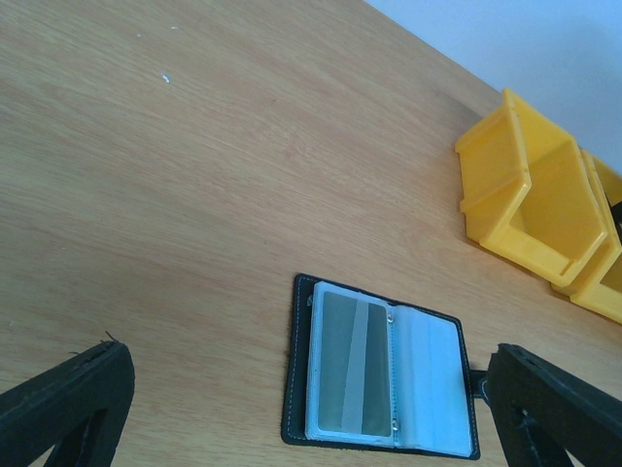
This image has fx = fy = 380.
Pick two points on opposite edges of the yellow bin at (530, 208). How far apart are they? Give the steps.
Actual size ≈ 17.6 cm
Edge pixels: (459, 141), (600, 244)
Size in pixels = √((600 - 459)² + (244 - 141)²) = 175 px
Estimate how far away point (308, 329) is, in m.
0.247
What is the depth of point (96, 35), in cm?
27.5
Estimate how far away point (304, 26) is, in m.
0.415
